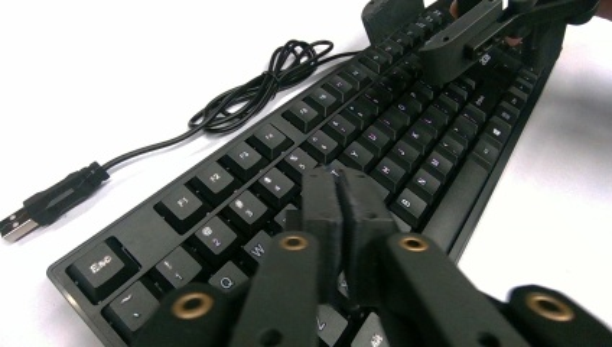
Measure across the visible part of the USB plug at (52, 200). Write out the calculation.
Actual size ≈ 1.4 cm
Edge pixels: (46, 189), (60, 214)
Size in pixels = √((60 - 46)² + (214 - 189)²) = 29 px
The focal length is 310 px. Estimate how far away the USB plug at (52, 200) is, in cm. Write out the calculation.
Distance from the camera = focal length × actual size / size in pixels = 310 × 1.4 / 29 = 15.0 cm
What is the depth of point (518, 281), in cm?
17.2
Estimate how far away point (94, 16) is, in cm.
23.5
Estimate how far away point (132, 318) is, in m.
0.11
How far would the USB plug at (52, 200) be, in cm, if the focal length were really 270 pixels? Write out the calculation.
Distance from the camera = focal length × actual size / size in pixels = 270 × 1.4 / 29 = 13.0 cm
